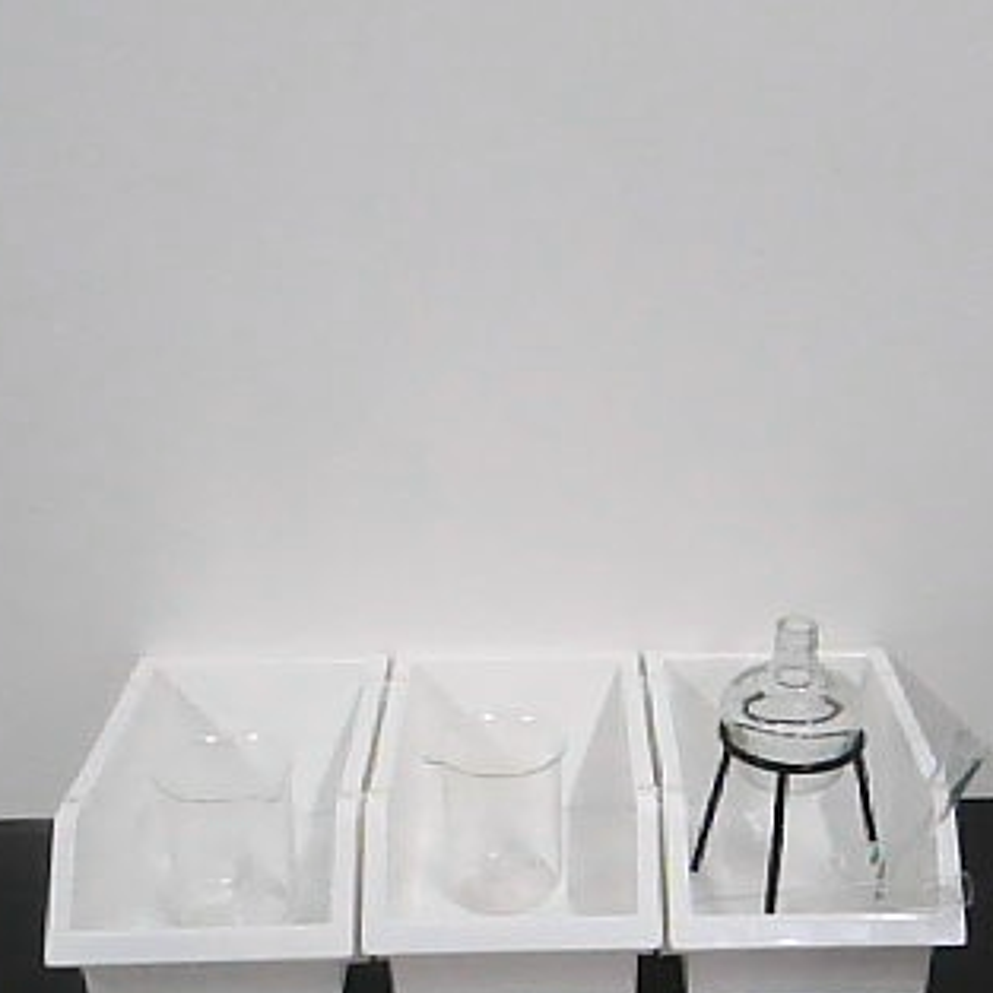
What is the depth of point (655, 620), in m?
0.985
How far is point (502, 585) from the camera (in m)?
0.969
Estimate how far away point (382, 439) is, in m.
0.926
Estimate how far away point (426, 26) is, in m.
0.839
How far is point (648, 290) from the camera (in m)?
0.900
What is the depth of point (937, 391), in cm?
93.0
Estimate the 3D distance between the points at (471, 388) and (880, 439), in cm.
24.6
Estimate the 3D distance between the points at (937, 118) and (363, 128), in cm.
31.8
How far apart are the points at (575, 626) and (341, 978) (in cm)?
27.8
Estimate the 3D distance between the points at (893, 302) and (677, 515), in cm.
17.8
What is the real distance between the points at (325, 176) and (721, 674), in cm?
37.7
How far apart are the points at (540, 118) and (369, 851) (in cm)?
40.9
